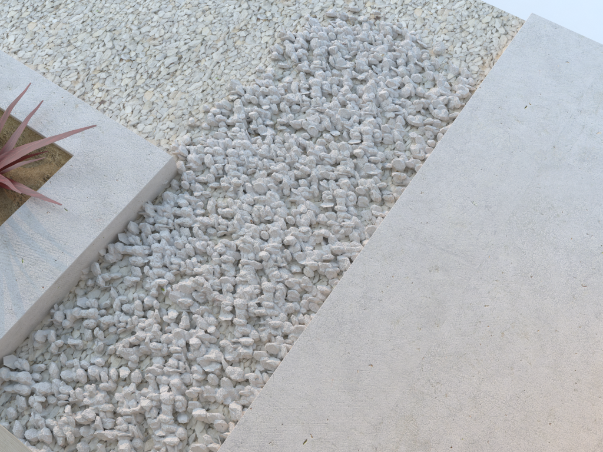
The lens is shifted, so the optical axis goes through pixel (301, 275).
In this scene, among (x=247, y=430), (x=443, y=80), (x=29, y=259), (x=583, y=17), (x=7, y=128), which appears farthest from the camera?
(x=583, y=17)

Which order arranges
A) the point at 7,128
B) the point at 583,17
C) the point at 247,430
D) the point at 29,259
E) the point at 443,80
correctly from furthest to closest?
the point at 583,17, the point at 443,80, the point at 7,128, the point at 29,259, the point at 247,430

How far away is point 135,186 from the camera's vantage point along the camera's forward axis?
2023 millimetres

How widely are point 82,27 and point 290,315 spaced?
1.77m

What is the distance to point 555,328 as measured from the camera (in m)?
1.87

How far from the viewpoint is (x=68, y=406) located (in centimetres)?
178

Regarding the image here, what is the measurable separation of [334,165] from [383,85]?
1.50 feet

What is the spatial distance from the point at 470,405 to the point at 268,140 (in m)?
1.31

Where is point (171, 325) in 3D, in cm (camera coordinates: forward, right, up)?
(190, -48, -18)

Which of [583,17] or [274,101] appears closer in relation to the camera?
[274,101]

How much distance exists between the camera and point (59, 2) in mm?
2562

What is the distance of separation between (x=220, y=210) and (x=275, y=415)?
84 cm

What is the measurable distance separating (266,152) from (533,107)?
3.84 ft

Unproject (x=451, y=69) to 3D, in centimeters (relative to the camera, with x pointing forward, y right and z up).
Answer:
(239, 69, 94)

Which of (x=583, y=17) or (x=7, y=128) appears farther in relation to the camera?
(x=583, y=17)

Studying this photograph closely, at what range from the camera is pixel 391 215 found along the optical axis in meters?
2.04

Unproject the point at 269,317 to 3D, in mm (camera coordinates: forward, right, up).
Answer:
(1911, -118, -156)

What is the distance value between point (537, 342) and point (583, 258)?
0.40 metres

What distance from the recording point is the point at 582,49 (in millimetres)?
2378

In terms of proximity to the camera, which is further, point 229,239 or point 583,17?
point 583,17

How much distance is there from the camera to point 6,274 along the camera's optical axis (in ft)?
6.18

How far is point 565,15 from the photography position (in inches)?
134

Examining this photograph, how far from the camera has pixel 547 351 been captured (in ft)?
6.02
